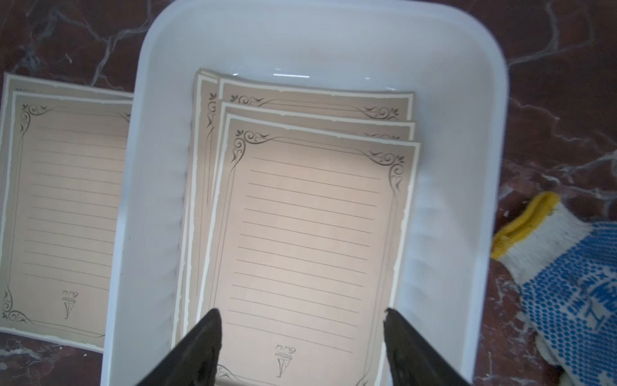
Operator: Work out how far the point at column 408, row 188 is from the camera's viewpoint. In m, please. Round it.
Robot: 0.20 m.
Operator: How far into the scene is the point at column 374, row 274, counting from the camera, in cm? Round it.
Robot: 21 cm.
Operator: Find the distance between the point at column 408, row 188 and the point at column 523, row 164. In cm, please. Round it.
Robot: 11 cm.
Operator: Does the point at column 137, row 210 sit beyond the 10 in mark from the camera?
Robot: No.
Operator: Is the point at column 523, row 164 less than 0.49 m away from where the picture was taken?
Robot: Yes.
